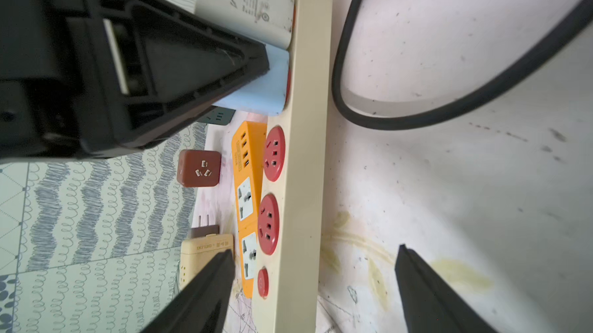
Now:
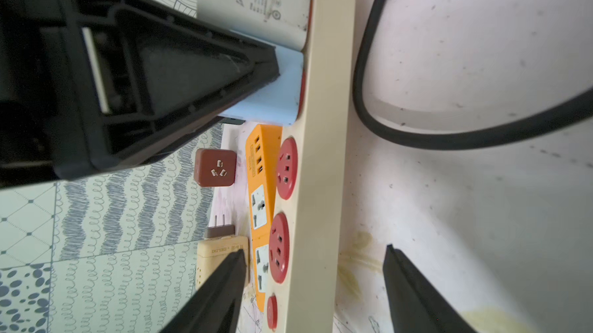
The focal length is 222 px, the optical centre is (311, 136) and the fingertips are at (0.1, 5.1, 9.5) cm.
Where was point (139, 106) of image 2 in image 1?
[150, 91]
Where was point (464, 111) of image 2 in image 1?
[421, 99]
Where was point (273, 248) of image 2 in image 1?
[262, 225]
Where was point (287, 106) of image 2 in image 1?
[275, 97]
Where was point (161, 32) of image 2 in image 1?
[165, 26]
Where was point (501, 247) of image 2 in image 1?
[450, 206]
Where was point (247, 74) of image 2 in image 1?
[242, 67]
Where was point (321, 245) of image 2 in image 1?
[304, 220]
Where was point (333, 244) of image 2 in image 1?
[317, 222]
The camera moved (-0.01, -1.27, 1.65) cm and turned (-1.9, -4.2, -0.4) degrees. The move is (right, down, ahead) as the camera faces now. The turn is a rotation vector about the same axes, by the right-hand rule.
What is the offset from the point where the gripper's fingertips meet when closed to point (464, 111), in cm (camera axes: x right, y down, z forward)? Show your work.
Same point in image 1: (421, 99)
Lens distortion: small
With the camera's turn undone = (421, 99) rotated by (1.9, 4.2, 0.4) degrees = (443, 91)
Disparity in x = 443 - 464 = -21 px
Pixels from centre = 443 - 311 = 132 px
Depth = (focal length * move right - pixels from centre * move ahead) / disparity = (222 * (-0.01) - 132 * 1.65) / (-21) = (-2.22 - 217.8) / (-21) = -220.02 / (-21) = 10.5 cm
Right of the camera = (x - centre x) * depth / focal length = (464 - 311) * 10.5 / 222 = 7.2 cm
Down from the camera = (y - centre y) * depth / focal length = (111 - 136) * 10.5 / 222 = -1.2 cm
Offset = (right, down, depth) - fingertips = (7.2, -1.2, 10.5) - (0.1, 5.1, 9.5) = (7.1, -6.3, 1.0) cm
Is that point where the fingertips would close? no
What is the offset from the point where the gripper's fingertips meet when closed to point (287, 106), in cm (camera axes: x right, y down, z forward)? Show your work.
Same point in image 1: (275, 97)
Lens distortion: small
With the camera's turn undone = (275, 97) rotated by (1.9, 4.2, 0.4) degrees = (292, 90)
Disparity in y = 90 - 106 = -16 px
Pixels from centre = 90 - 136 = -46 px
Depth = (focal length * move down - pixels from centre * move ahead) / disparity = (222 * (-1.27) - (-46) * 1.65) / (-16) = (-281.94 - (-75.9)) / (-16) = -206.04 / (-16) = 12.9 cm
Right of the camera = (x - centre x) * depth / focal length = (287 - 311) * 12.9 / 222 = -1.4 cm
Down from the camera = (y - centre y) * depth / focal length = (106 - 136) * 12.9 / 222 = -1.7 cm
Offset = (right, down, depth) - fingertips = (-1.4, -1.7, 12.9) - (0.1, 5.1, 9.5) = (-1.5, -6.8, 3.4) cm
Is that point where the fingertips would close? no
